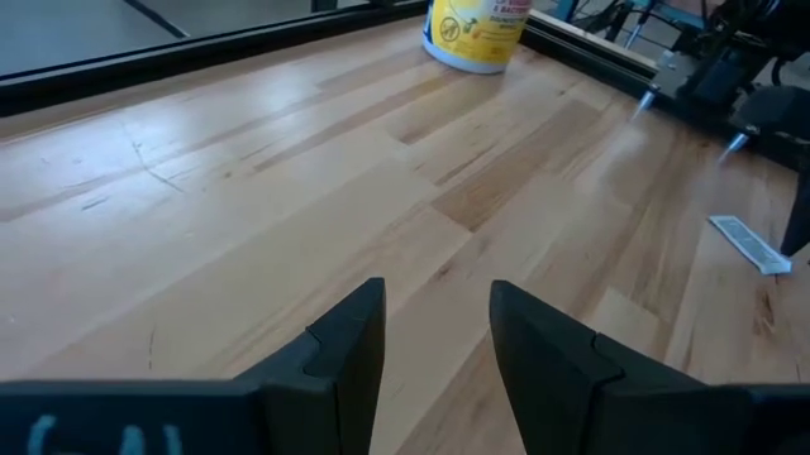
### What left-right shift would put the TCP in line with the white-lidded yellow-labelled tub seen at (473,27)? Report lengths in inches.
right: 2.2 inches

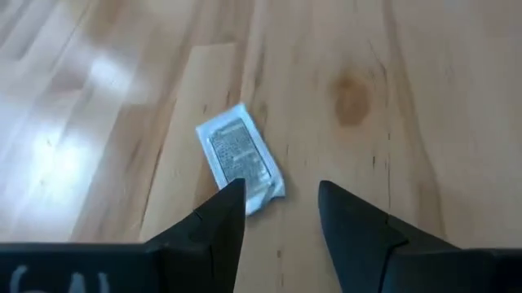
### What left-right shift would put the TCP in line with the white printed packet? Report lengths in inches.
left: 0.9 inches

